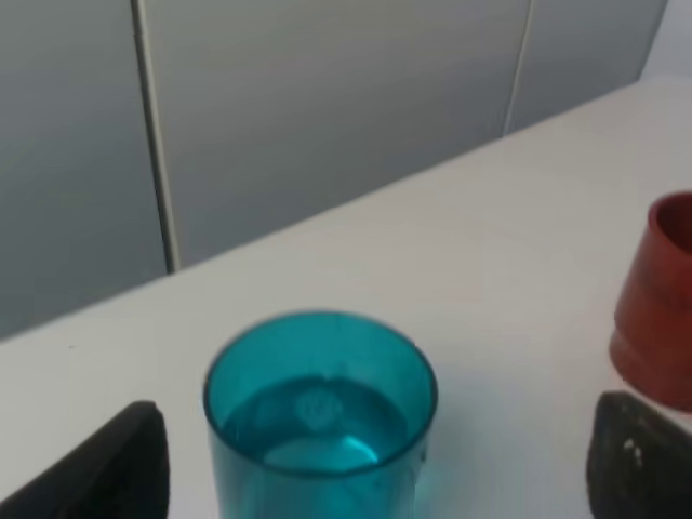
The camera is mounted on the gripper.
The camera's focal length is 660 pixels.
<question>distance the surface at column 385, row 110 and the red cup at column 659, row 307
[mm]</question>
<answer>355 mm</answer>
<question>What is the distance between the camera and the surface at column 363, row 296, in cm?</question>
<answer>39.0 cm</answer>
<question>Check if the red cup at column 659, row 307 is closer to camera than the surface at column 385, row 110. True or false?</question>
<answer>true</answer>
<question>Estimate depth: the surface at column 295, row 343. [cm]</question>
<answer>26.8 cm</answer>
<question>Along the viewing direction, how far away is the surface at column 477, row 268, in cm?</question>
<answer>42.2 cm</answer>
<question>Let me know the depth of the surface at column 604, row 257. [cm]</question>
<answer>44.1 cm</answer>
